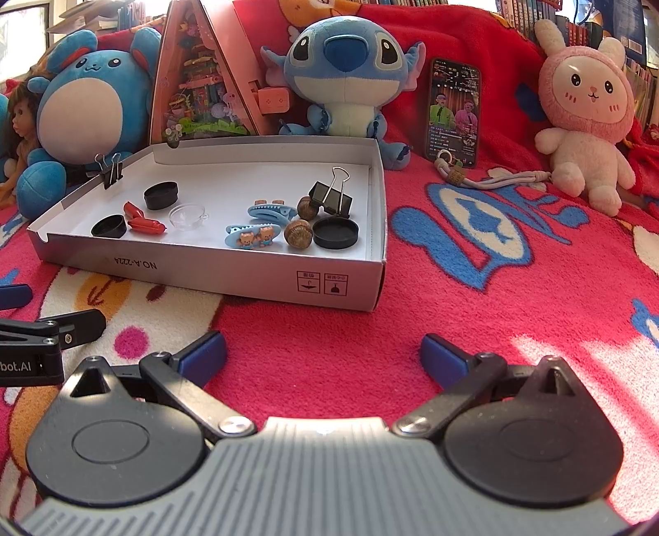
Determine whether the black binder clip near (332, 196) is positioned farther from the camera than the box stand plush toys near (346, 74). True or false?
False.

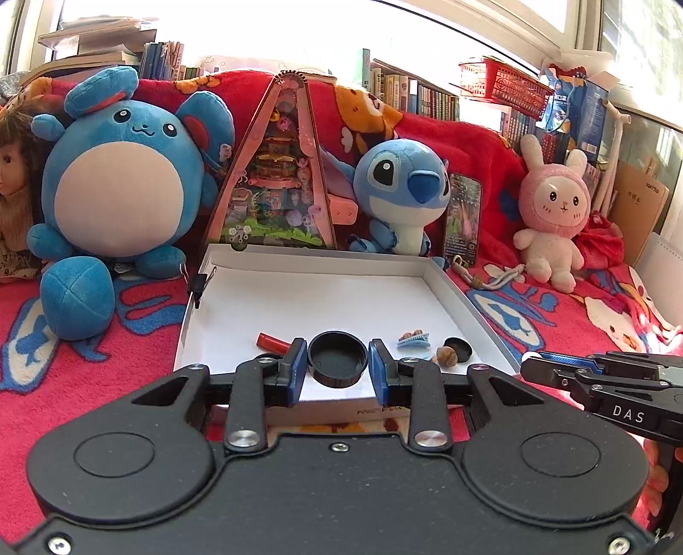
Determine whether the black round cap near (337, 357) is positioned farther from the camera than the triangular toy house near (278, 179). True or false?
False.

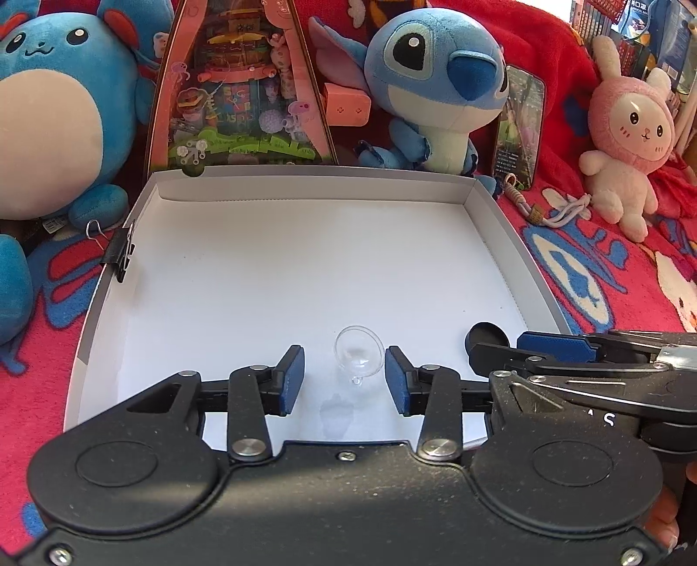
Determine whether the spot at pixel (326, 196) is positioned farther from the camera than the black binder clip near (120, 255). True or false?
True.

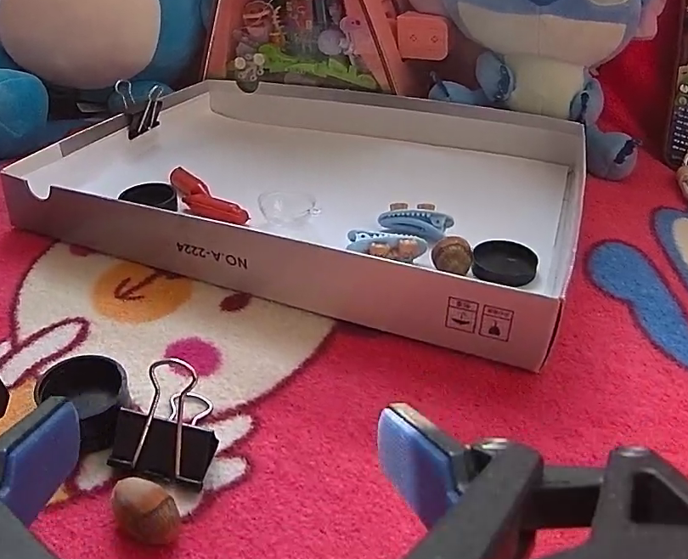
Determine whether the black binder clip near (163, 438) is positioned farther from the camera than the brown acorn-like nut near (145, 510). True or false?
True.

